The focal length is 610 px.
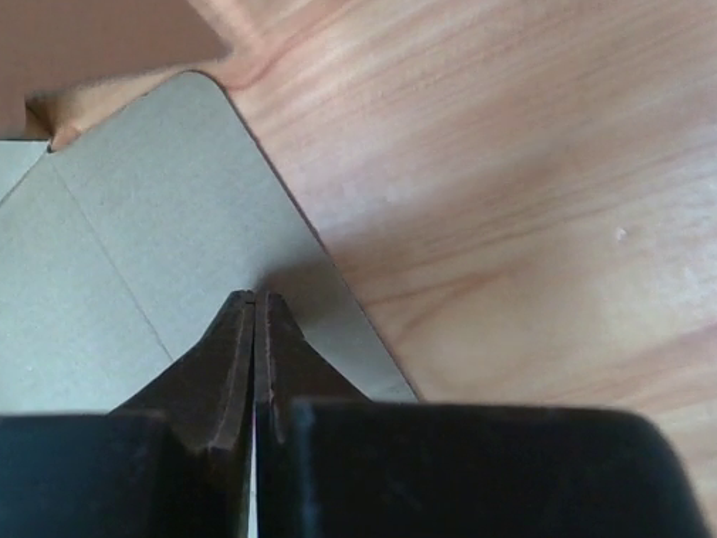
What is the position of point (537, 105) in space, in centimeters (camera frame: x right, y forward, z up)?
(3.3, 11.9, 3.1)

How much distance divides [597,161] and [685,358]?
40 millimetres

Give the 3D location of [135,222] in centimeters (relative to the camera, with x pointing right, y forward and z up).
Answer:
(-6.0, 15.6, 1.3)

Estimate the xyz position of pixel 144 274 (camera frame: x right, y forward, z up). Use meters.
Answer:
(-0.059, 0.160, -0.002)

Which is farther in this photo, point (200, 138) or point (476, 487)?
point (200, 138)

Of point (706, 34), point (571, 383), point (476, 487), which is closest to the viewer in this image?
point (476, 487)

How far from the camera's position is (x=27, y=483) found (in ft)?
0.098

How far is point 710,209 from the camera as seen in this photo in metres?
0.115

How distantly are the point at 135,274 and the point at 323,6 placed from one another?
0.086 meters

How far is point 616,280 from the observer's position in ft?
0.403

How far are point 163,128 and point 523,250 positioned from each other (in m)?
0.088

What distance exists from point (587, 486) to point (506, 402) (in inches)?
4.13

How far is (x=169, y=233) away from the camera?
0.504 ft

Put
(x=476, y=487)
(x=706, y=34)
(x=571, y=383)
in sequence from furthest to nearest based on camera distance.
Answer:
1. (x=571, y=383)
2. (x=706, y=34)
3. (x=476, y=487)

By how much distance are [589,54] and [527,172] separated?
23 millimetres

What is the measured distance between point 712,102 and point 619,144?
0.57 inches

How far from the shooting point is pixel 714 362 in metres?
0.121

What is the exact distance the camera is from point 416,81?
0.124m

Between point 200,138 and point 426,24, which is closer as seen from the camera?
point 426,24

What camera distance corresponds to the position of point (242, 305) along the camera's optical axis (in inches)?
5.18

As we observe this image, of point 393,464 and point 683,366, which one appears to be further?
point 683,366

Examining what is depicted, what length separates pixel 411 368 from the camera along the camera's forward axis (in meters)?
0.141

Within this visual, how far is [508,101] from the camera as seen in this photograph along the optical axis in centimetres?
12.0
